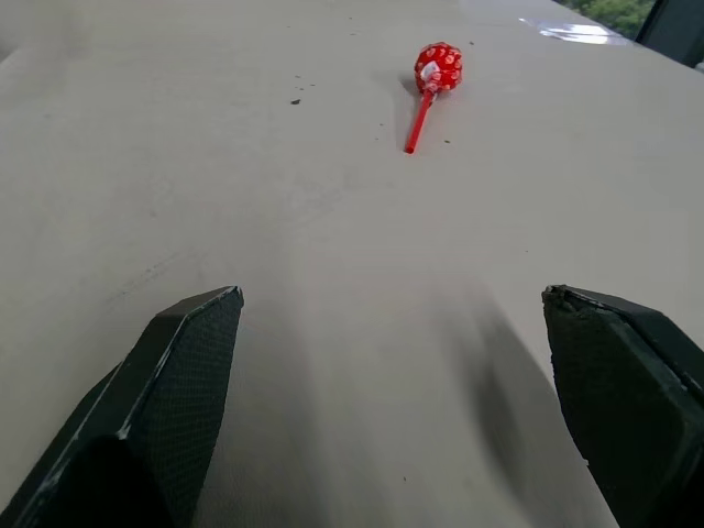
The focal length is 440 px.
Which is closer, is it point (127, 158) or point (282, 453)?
point (282, 453)

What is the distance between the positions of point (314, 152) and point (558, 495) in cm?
13.7

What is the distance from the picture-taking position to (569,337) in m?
0.086

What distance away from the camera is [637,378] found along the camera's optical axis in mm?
66

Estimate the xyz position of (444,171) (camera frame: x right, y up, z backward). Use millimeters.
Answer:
(39, 37, -171)

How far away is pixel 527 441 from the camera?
0.093 meters

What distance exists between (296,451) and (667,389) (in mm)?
66

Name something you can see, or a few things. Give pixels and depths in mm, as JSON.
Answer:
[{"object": "small red lollipop", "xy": [431, 86], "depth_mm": 196}]

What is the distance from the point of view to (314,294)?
11.9 cm

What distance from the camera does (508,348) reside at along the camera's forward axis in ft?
0.359

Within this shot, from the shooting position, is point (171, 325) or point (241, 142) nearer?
point (171, 325)

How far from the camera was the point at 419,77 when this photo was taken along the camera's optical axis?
7.87 inches

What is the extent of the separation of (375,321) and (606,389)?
0.055m

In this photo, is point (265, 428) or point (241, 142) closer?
point (265, 428)

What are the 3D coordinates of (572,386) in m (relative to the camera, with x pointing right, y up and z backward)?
(0.044, -0.024, -0.084)

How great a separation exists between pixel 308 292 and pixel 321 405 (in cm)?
3.3

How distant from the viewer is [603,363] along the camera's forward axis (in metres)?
0.074

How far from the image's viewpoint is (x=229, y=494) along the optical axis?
0.272ft
